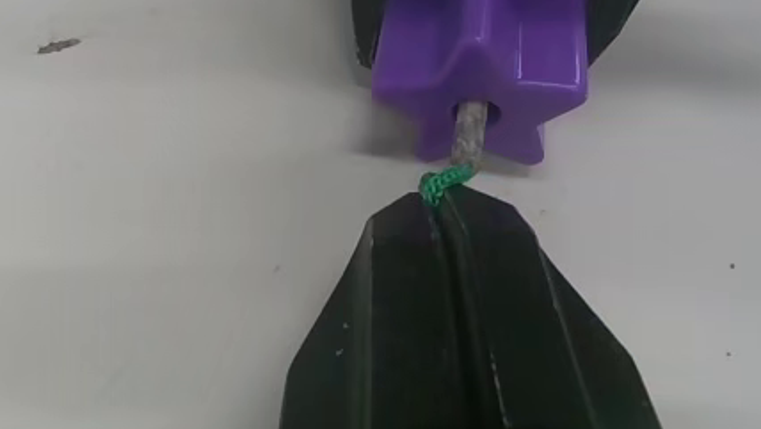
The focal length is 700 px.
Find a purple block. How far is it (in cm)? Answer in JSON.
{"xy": [484, 20], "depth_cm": 9.9}
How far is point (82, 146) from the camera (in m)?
0.118
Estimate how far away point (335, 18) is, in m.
0.138
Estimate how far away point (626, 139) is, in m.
0.126
